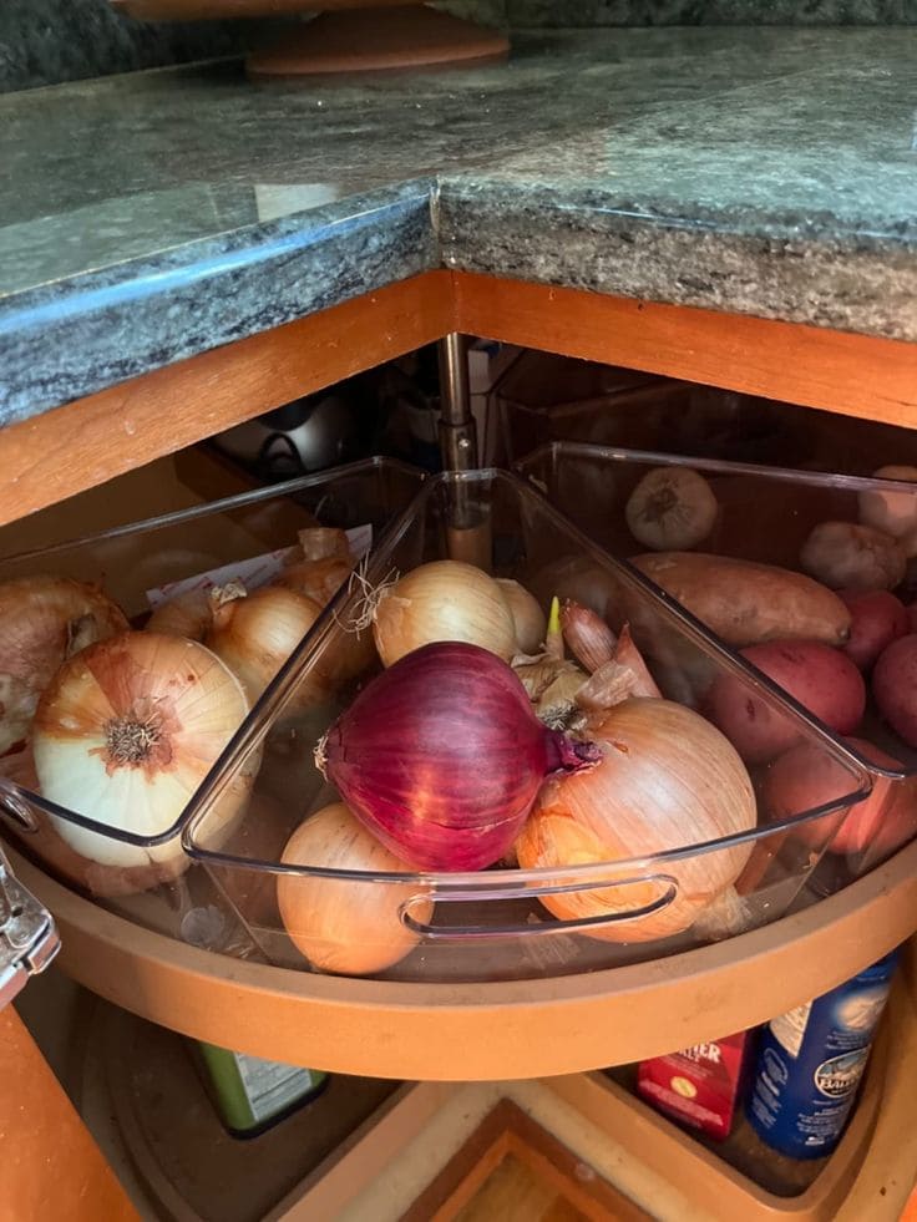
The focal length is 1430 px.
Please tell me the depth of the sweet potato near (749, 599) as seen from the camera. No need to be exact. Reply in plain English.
Depth: 0.65 m.
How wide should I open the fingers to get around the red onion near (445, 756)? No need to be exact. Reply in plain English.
About 0.08 m across.
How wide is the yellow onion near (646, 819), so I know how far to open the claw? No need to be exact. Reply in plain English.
Around 0.09 m, I'd say.
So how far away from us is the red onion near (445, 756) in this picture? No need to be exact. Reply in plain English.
0.51 m, roughly.
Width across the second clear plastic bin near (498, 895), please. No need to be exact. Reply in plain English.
0.26 m, roughly.
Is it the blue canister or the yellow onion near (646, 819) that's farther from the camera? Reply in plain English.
Looks like the blue canister.
